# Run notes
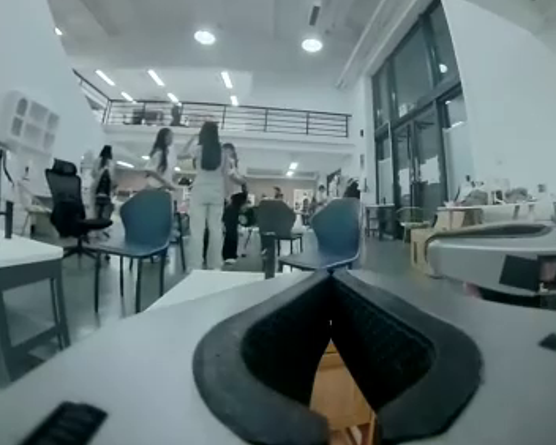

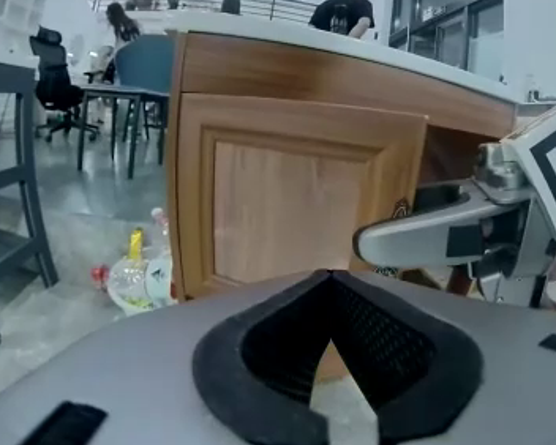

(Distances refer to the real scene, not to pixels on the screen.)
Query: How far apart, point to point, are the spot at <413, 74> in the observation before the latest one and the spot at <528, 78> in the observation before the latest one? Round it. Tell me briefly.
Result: Close to 10 feet.
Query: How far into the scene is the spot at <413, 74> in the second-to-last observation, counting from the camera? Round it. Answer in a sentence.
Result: It's about 12 feet away.
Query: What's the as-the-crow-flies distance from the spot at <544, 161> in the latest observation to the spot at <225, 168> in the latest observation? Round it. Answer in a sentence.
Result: I get 1 foot.
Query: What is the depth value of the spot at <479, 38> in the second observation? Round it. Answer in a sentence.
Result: Its depth is about 6 feet.
